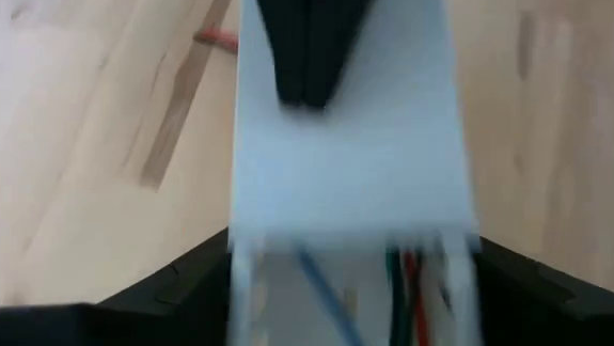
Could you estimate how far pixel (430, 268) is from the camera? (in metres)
0.102 m
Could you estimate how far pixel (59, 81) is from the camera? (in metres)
0.154 m
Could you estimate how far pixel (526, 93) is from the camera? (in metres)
0.121 m
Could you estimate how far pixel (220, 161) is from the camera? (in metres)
0.131 m
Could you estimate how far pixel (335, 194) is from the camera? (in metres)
0.083 m
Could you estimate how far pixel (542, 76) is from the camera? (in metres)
0.123 m
